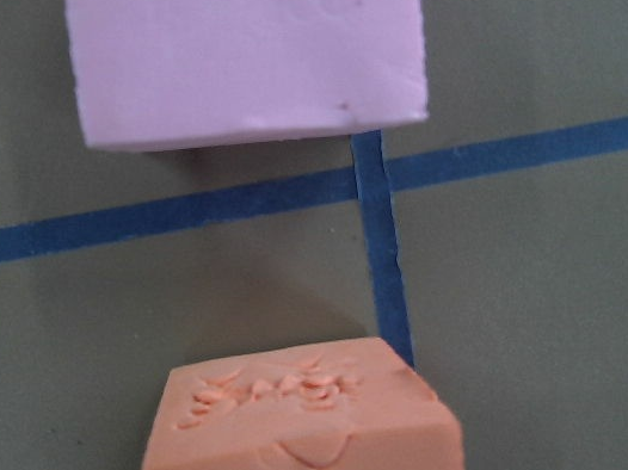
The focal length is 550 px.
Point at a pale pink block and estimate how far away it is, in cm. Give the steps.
Location: (239, 39)
Endpoints: (71, 47), (424, 47)
Apparent size = 424 - 71 = 353 px
Physical size ≈ 6.1 cm
Distance from the camera = focal length · physical size / apparent size = 550 · 6.1 / 353 = 9.5 cm
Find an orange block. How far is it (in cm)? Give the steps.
Location: (305, 445)
Endpoints: (153, 427), (459, 427)
Apparent size = 459 - 153 = 306 px
Physical size ≈ 6.2 cm
Distance from the camera = focal length · physical size / apparent size = 550 · 6.2 / 306 = 11.1 cm
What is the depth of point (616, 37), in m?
0.160
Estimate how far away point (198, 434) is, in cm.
11.2
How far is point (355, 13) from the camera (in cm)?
9.6
